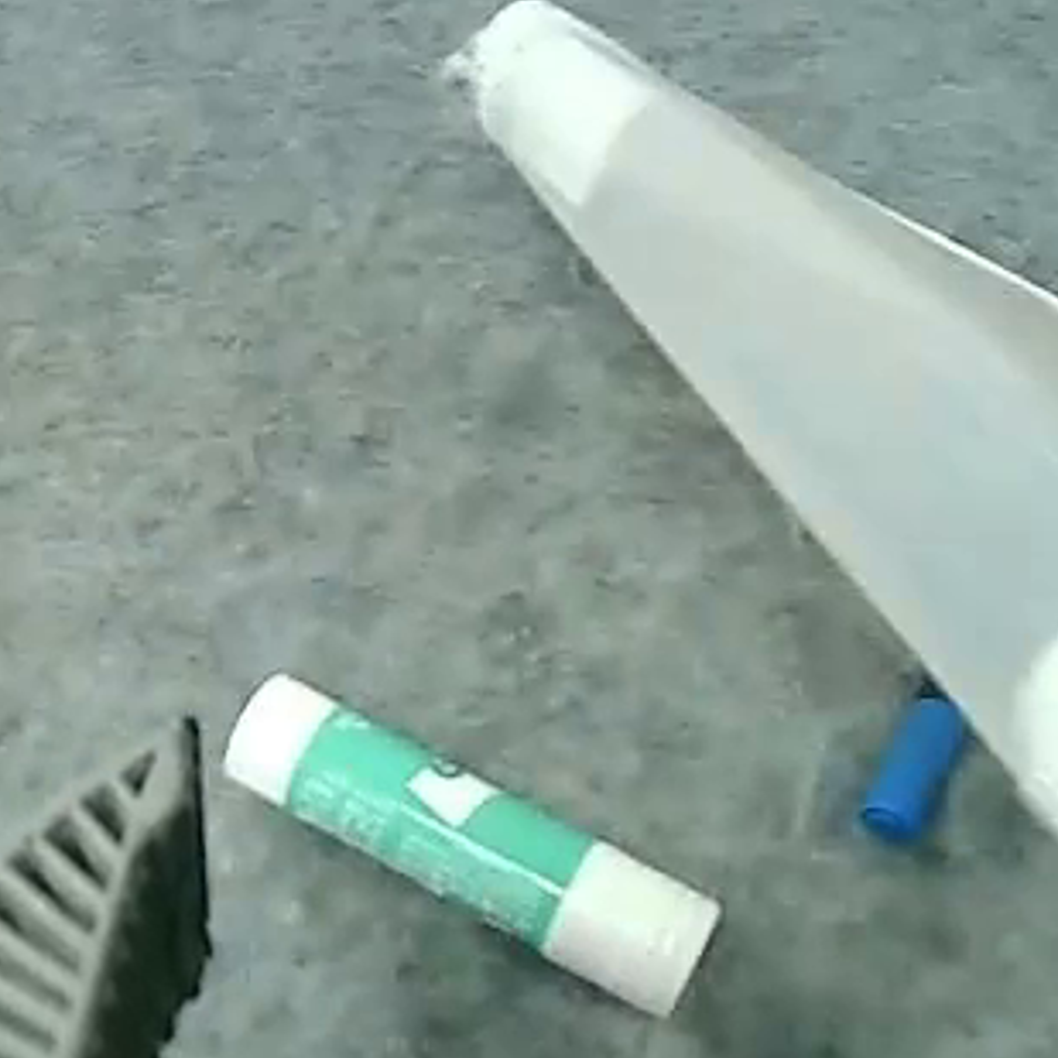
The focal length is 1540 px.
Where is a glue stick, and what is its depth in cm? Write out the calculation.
Location: (484, 850)
Opposite edges: (238, 720), (697, 965)
Apparent size = √((697 - 238)² + (965 - 720)²) = 520 px
Real size ≈ 7.6 cm
Distance = focal length × real size / apparent size = 1540 × 7.6 / 520 = 22.5 cm
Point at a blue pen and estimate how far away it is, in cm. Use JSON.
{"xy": [933, 734], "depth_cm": 24.7}
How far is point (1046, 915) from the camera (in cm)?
23.6
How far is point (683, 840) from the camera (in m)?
0.242
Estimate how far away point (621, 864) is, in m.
0.220
